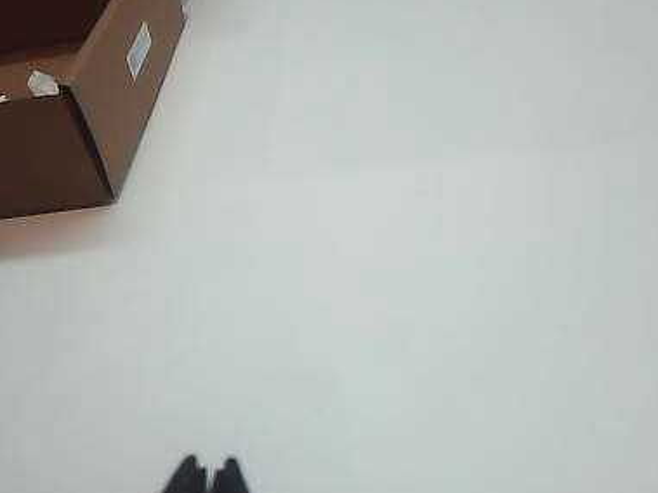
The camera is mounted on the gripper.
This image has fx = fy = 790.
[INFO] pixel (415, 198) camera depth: 0.323 meters
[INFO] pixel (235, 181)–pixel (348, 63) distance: 0.105 meters
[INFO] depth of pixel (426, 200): 0.321 meters
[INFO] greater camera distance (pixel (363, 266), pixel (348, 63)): Pixel (348, 63)
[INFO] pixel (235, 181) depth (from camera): 0.355 meters
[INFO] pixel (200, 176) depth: 0.363 meters
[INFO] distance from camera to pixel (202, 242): 0.328 meters
